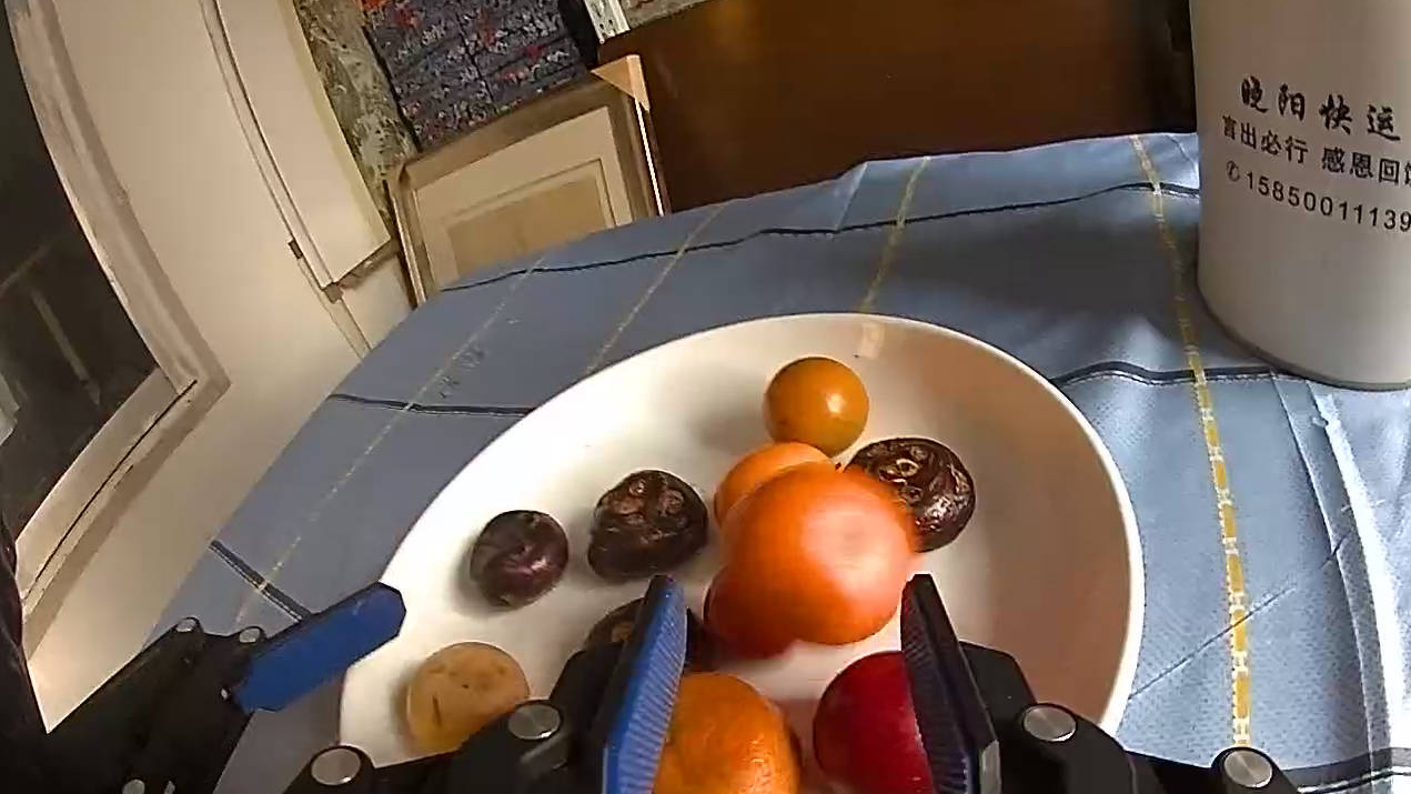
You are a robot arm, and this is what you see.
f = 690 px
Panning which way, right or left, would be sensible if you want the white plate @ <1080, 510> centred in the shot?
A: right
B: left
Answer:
A
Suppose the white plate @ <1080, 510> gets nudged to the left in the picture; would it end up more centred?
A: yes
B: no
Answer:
A
